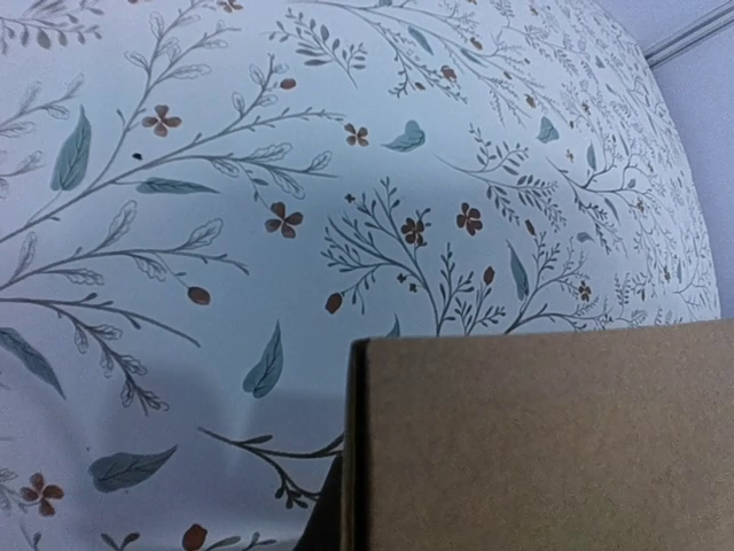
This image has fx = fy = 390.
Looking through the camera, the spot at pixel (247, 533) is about 4.4 in away.
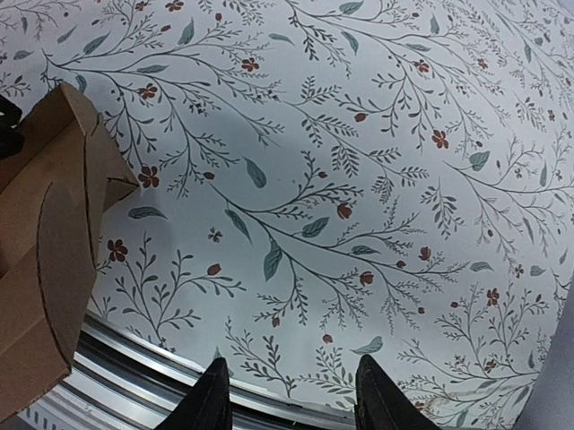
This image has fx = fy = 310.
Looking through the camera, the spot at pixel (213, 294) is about 8.6 in away.
